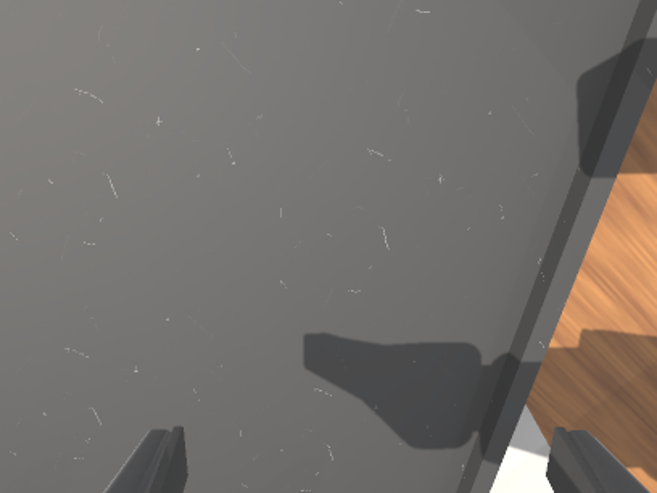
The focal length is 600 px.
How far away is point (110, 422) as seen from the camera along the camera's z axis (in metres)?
0.174

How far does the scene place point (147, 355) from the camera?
0.167 m

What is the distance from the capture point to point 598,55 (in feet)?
0.472

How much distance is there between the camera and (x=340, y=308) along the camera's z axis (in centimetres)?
16.4

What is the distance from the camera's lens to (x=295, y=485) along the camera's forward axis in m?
0.184

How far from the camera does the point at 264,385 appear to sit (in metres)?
0.171

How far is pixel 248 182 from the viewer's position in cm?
15.1

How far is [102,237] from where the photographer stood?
15.5 centimetres

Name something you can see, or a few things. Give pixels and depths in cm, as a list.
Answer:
- tray [205, 239]: 15.6 cm

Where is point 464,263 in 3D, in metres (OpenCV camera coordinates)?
(0.036, 0.005, 0.160)
